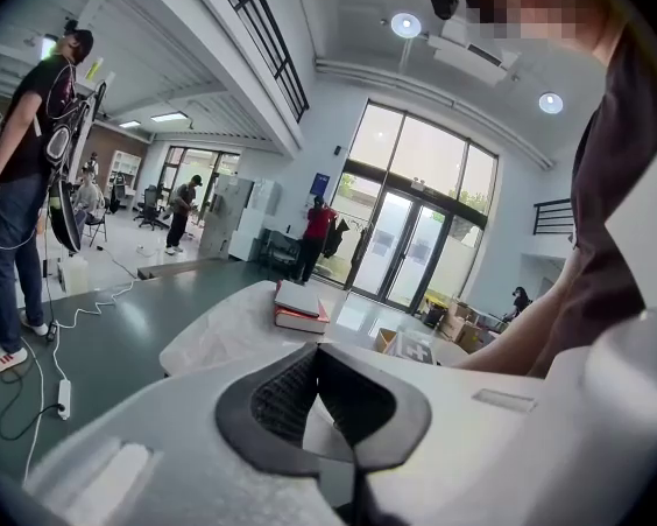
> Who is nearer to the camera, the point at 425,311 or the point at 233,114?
The point at 233,114, by the look of it.
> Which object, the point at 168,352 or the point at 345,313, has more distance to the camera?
The point at 345,313, I'd say.
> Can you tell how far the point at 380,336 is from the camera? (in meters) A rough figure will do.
0.6 metres, roughly.
